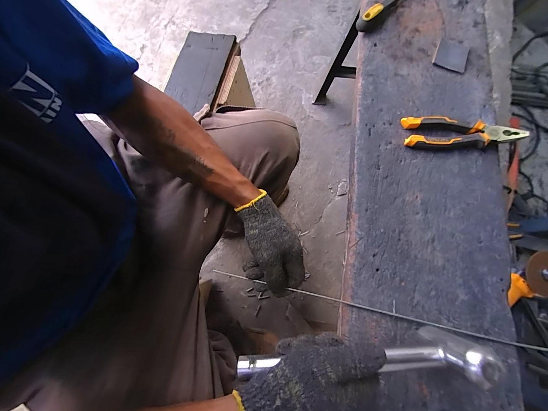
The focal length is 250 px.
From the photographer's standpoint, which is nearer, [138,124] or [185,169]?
[138,124]

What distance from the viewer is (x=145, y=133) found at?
30.2 cm

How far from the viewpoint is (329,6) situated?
1.05m

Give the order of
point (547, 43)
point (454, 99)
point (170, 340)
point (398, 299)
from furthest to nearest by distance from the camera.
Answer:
1. point (547, 43)
2. point (454, 99)
3. point (398, 299)
4. point (170, 340)

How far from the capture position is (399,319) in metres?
0.36

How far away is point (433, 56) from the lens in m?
0.47

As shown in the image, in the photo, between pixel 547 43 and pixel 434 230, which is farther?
pixel 547 43

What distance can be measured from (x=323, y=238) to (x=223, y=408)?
600mm

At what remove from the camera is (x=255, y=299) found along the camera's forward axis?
0.75m

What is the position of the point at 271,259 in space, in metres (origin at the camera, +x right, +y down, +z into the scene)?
(-0.003, 0.074, 0.335)

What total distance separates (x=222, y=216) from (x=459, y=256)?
0.37 meters

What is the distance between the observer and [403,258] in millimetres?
386

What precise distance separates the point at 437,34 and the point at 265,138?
16.99 inches

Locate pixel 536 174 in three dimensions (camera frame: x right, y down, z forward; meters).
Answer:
(1.216, -0.144, 1.139)

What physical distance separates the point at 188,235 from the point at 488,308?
1.498ft

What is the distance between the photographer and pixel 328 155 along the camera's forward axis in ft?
2.87

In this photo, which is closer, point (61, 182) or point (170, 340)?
point (61, 182)

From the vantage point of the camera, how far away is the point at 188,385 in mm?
298

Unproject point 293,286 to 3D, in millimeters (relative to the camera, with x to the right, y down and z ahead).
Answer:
(29, 122, 371)

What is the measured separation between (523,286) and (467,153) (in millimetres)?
414

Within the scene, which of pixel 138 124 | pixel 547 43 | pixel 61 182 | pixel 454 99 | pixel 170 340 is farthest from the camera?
pixel 547 43

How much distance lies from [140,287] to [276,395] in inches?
9.48

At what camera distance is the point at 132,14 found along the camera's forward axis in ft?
3.32
